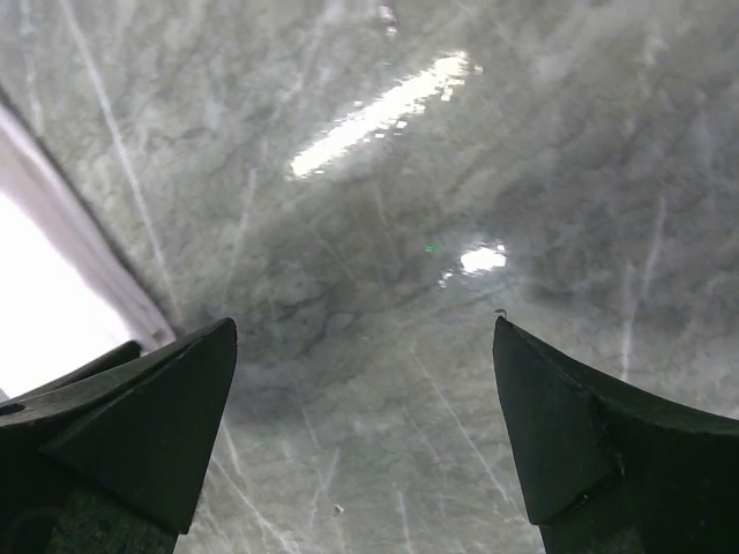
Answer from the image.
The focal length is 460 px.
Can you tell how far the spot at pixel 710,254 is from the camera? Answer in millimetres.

130 millimetres

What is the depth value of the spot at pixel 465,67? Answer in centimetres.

13.8 centimetres

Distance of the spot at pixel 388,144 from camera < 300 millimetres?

Yes

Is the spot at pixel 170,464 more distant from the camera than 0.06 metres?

Yes

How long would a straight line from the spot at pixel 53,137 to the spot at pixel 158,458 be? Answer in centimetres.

23.2 centimetres

